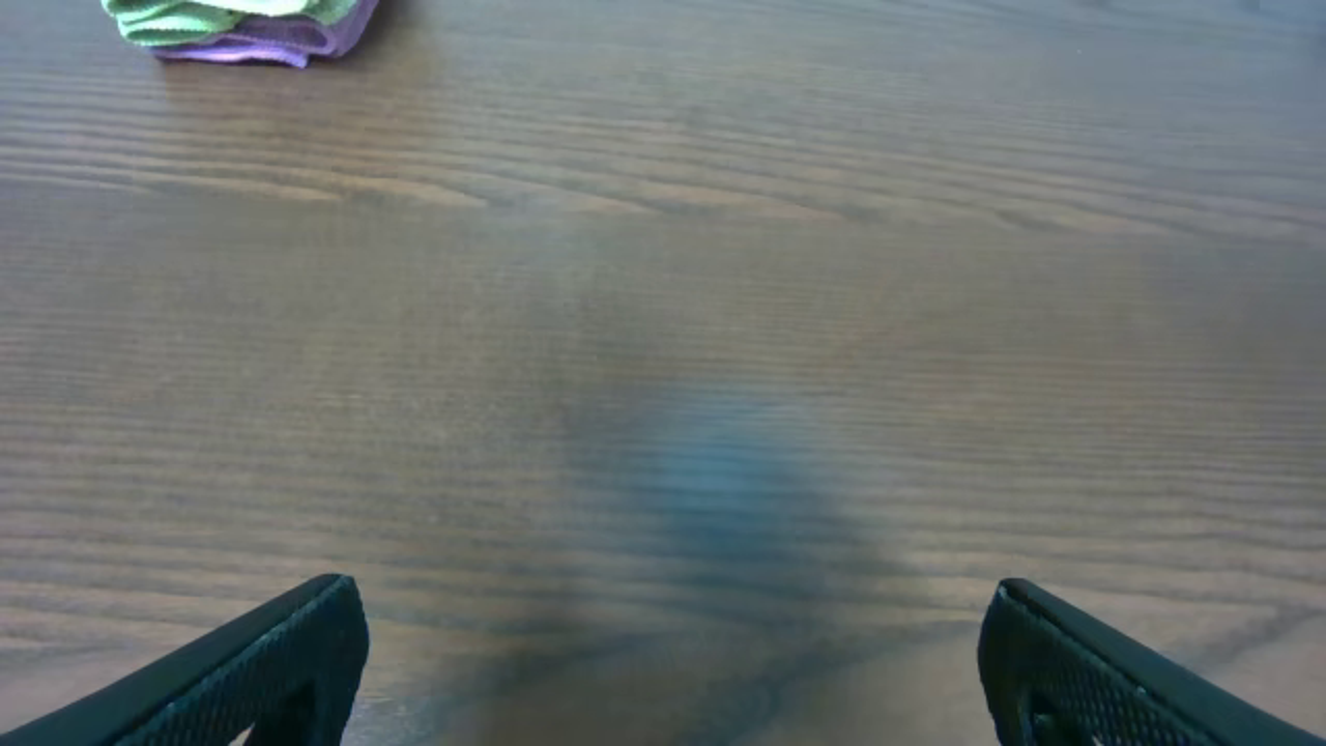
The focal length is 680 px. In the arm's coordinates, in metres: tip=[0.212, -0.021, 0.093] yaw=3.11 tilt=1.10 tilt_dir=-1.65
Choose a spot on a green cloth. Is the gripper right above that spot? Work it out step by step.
Green cloth: pixel (181, 30)
Where the gripper would land: (623, 734)
Error right in the picture ≈ -0.223 m
Error up in the picture ≈ 0.285 m
Picture right, in the arm's axes = (cos(yaw), sin(yaw)) = (cos(3.11), sin(3.11)) = (-1.000, 0.032)
Picture up, in the arm's axes = (-sin(yaw), cos(yaw)) = (-0.032, -1.000)
Move = error right × picture right + error up × picture up = -0.223 × (-1.000, 0.032) + 0.285 × (-0.032, -1.000) = (0.214, -0.292) m
New position = tip + move = (0.212, -0.021) + (0.214, -0.292) = (0.426, -0.313) m
Distance to move = √(0.214² + (-0.292)²) = 0.362 m
Lined up (within 0.02 m)? 0.362 ≥ 0.02, so no
